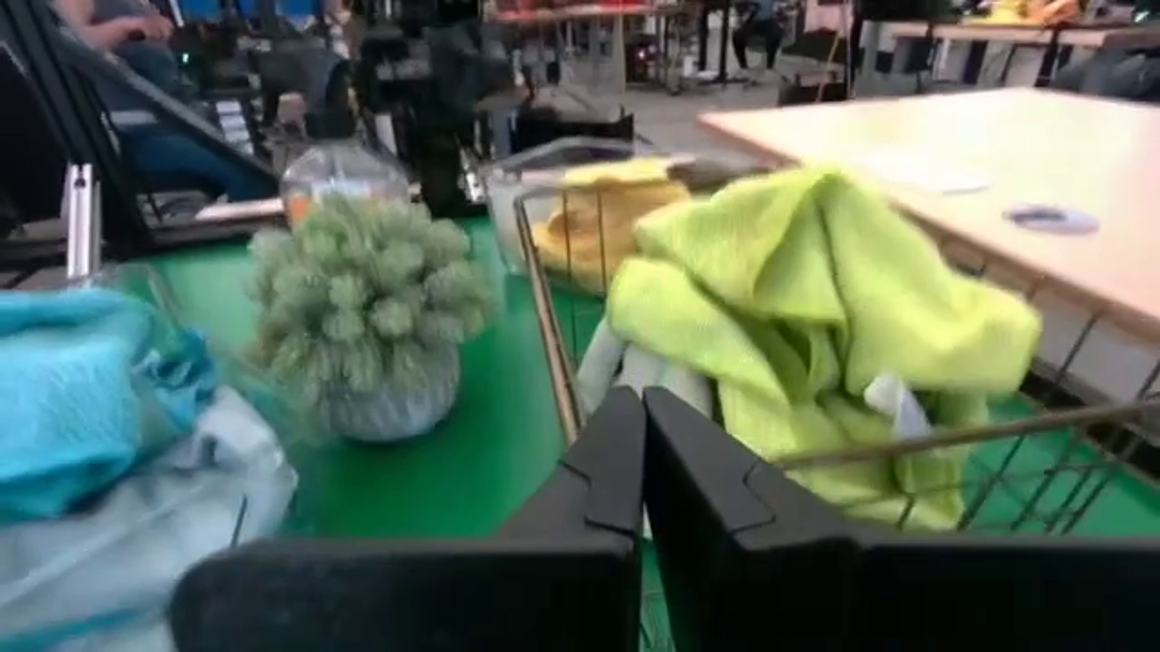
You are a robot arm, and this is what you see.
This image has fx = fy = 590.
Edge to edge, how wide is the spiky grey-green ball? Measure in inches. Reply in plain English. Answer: The spiky grey-green ball has a width of 4.9 in.
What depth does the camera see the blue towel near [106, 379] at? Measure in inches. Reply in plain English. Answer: The blue towel near [106, 379] lies at roughly 8.7 in from the camera.
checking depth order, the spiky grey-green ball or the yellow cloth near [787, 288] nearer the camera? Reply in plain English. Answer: Of the two, the spiky grey-green ball and the yellow cloth near [787, 288], the one nearest the camera is the yellow cloth.
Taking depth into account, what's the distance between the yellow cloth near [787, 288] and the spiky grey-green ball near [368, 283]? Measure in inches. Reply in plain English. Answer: A straight line from the yellow cloth near [787, 288] to the spiky grey-green ball near [368, 283] would be 8.3 in long.
